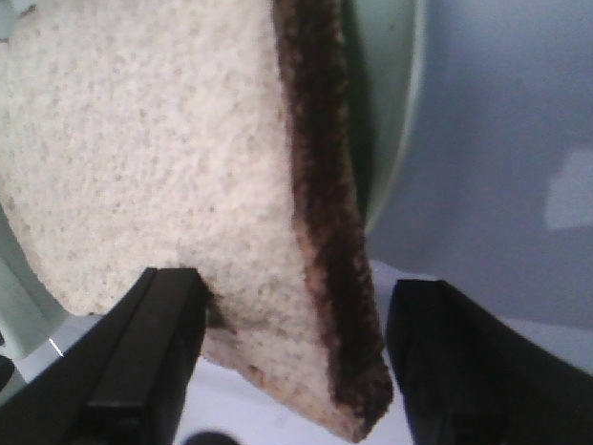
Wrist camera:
- distance camera the surface at (414, 315)
No need to be exact.
- 4 inches from the camera.
- Let me know the depth of the surface at (527, 148). No need to be exact.
- Roughly 4 inches from the viewpoint.
- What depth would a depth sensor at the camera report for the surface at (86, 354)? No need to be exact.
- It's roughly 3 inches from the lens.
- Does the surface at (200, 366) lie beyond 20 inches of the camera?
- no
- What is the distance between the camera and the surface at (40, 264)? No need to be exact.
- Maybe 7 inches.
- Is the surface at (445, 243) more distant from the camera than 3 inches?
- yes
